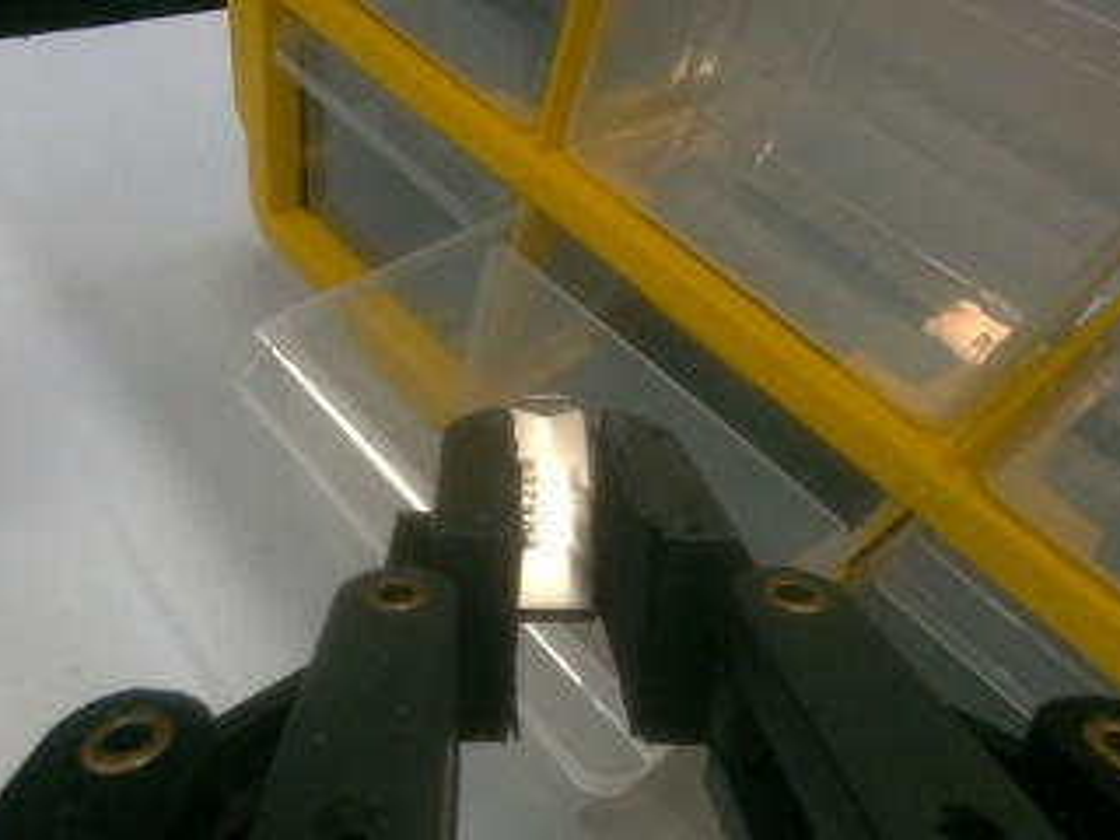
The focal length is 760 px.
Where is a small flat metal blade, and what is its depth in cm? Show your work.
Position in the image: (554, 526)
Edges: (551, 415), (558, 610)
Size in the image = sqrt((558 - 551)^2 + (610 - 415)^2) = 195 px
Physical size ≈ 2.4 cm
Distance = focal length * physical size / size in the image = 760 * 2.4 / 195 = 9.4 cm
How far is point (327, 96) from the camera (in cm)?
24.6
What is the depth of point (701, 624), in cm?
7.4
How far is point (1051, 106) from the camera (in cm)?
12.0
